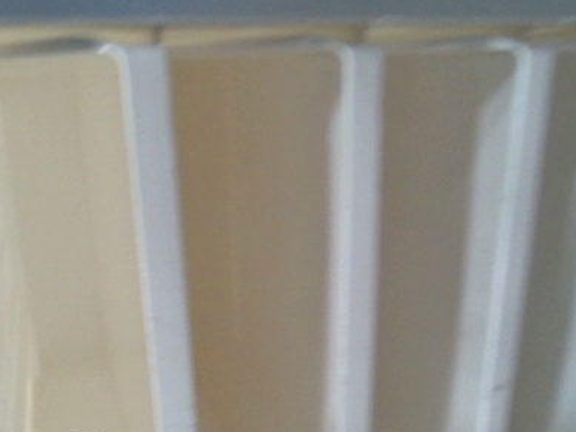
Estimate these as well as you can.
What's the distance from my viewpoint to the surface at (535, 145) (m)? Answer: 0.213 metres
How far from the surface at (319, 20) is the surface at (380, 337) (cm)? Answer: 15.9 centimetres
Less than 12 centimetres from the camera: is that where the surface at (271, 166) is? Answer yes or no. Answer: No
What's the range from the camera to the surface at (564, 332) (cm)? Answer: 27.8 centimetres
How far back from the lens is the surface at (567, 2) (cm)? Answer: 19.5 centimetres
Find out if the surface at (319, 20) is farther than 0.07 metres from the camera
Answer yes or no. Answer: Yes
